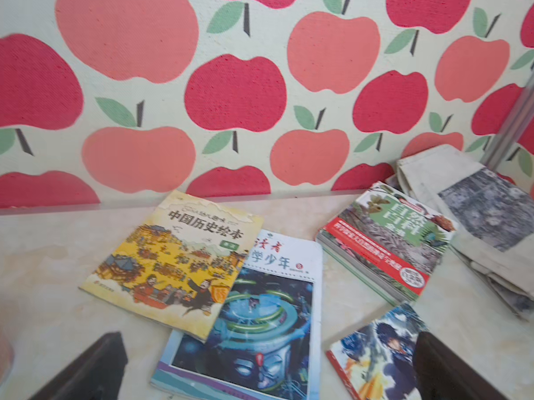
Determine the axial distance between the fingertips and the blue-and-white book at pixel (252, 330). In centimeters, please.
That'd be 19.7 cm.

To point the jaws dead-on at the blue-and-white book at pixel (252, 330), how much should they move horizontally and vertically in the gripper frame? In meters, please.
Go 0.021 m left and 0.253 m down.

